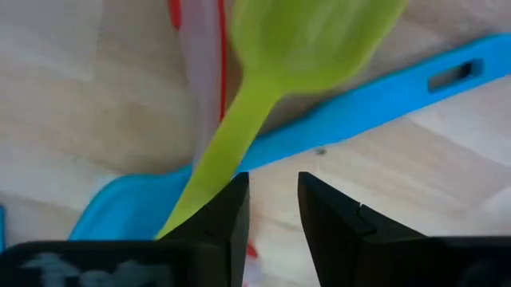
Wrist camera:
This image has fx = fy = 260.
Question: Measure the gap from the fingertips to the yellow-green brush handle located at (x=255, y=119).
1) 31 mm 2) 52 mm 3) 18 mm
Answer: 1

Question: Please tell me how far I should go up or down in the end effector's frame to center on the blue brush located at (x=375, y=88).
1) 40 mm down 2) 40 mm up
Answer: 2

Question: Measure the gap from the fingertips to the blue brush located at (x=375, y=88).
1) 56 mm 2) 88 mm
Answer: 1

